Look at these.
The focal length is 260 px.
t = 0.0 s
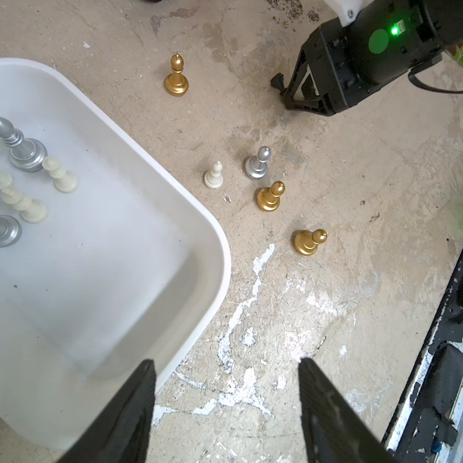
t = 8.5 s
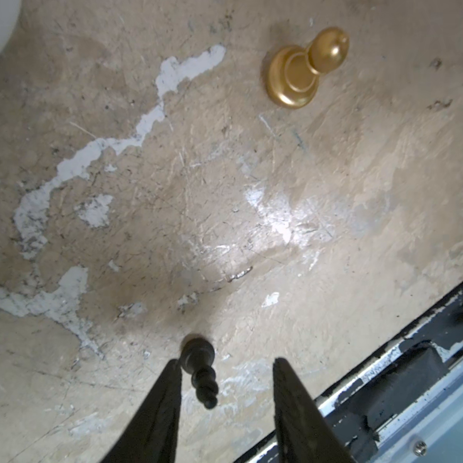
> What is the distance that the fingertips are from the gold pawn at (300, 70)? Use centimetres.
11.9 centimeters
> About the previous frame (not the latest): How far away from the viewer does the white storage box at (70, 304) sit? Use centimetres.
21.7 centimeters
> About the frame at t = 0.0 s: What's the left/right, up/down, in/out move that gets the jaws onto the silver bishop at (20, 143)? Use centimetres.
17.5 centimeters left, then 4.8 centimeters up, then 16.1 centimeters forward
